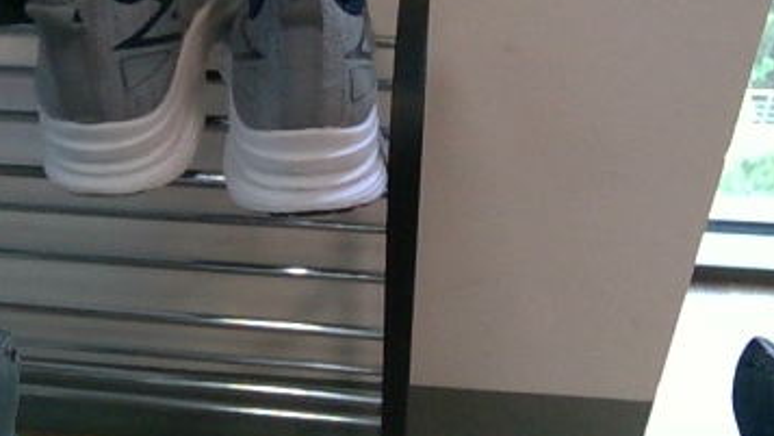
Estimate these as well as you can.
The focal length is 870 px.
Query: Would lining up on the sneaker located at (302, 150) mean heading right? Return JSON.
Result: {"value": false}
